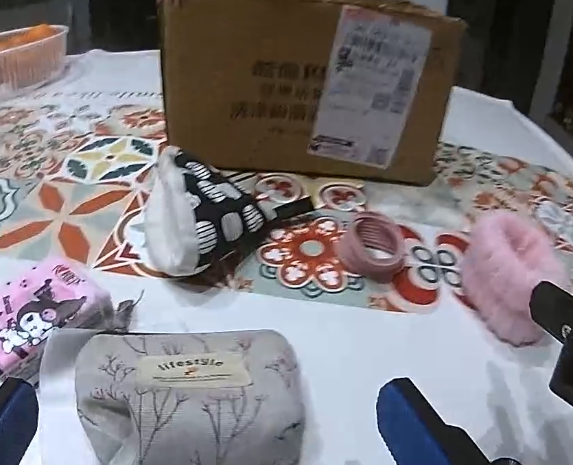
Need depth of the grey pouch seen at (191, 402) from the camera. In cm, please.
14.4cm.
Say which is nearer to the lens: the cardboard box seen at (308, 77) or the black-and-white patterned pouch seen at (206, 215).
The black-and-white patterned pouch.
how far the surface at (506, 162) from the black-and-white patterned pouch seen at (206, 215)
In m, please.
0.405m.
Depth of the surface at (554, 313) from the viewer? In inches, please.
5.9in.
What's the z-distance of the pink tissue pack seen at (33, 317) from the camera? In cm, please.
16.9cm.
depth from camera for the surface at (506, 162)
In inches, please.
18.3in.
